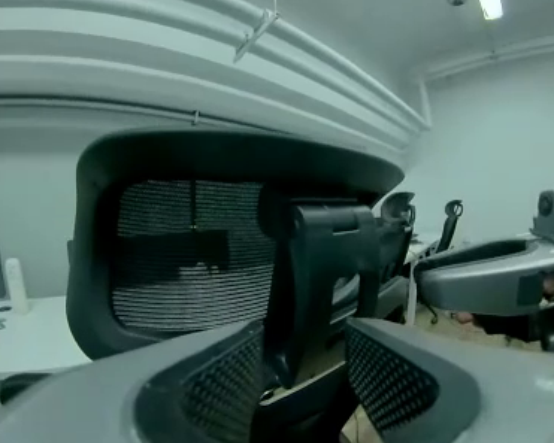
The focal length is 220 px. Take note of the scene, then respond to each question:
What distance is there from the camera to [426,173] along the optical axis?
246.4cm

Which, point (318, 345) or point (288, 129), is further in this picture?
point (288, 129)

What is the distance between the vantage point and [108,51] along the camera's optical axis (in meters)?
0.863

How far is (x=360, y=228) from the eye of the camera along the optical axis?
0.131 meters

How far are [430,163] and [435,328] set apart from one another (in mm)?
1946

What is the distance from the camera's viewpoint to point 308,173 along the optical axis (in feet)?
0.401

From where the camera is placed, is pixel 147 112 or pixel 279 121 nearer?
pixel 147 112

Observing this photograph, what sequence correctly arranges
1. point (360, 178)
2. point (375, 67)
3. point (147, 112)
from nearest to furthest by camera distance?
point (360, 178) → point (147, 112) → point (375, 67)

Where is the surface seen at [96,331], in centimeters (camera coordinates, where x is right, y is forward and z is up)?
(-12.8, 12.9, -7.8)

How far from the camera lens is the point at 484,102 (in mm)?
1784

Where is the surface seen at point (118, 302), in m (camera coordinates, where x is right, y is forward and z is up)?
(-0.115, 0.143, -0.059)

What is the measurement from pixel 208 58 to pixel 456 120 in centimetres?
273.6

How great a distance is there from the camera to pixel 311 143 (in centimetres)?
10.2

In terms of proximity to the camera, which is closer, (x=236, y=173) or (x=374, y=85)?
(x=236, y=173)

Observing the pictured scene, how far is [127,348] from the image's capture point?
0.139 meters

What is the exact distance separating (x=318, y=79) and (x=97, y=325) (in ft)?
5.346

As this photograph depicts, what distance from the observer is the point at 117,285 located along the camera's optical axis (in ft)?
0.464

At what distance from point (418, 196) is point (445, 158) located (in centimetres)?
57.9

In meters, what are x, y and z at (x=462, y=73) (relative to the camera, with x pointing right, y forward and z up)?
(2.226, 1.918, 1.811)

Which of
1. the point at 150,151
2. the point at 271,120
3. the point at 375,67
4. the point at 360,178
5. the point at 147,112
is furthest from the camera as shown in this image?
the point at 375,67

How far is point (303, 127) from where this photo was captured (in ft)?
5.800

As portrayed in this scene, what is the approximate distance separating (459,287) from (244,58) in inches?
62.16

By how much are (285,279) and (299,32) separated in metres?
1.294
